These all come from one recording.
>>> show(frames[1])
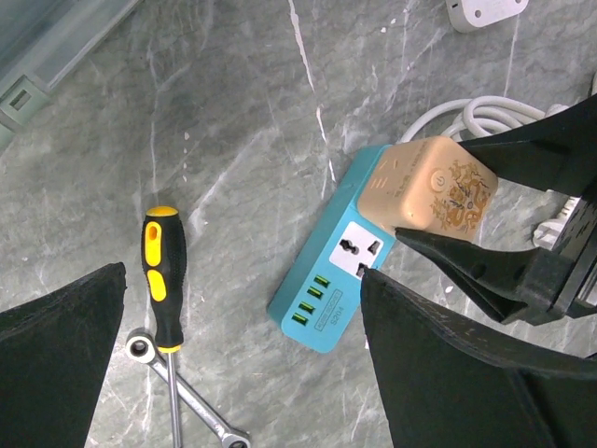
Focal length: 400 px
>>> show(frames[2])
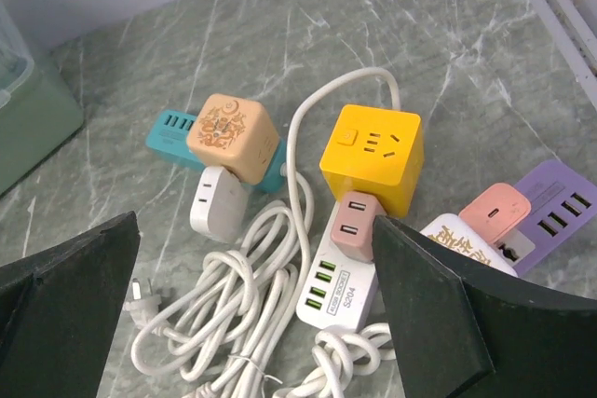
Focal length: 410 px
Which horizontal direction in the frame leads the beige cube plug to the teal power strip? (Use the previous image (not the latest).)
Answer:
left
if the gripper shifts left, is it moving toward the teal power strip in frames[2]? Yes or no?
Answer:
Yes.
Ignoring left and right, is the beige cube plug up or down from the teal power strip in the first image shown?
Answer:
up
